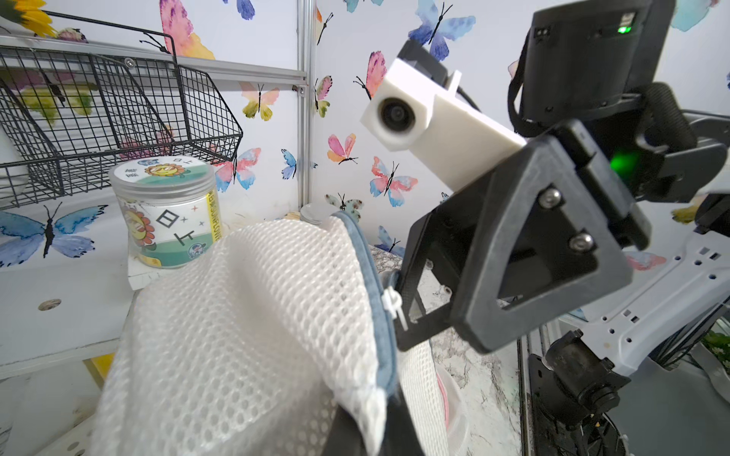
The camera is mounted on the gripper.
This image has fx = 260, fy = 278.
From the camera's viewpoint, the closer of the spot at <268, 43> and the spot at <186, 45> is the spot at <186, 45>.
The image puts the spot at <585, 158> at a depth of 9.7 cm.
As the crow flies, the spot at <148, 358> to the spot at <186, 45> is 60.2 cm.
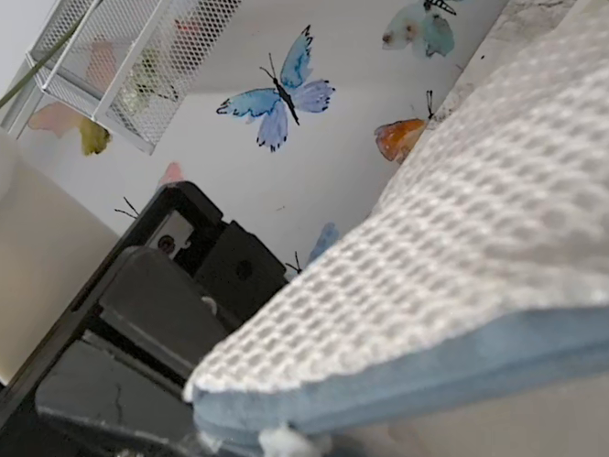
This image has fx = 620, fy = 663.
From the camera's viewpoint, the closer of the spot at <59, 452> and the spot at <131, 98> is the spot at <59, 452>.
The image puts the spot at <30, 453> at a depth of 14.5 cm.
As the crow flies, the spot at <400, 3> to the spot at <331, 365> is 71.4 cm.
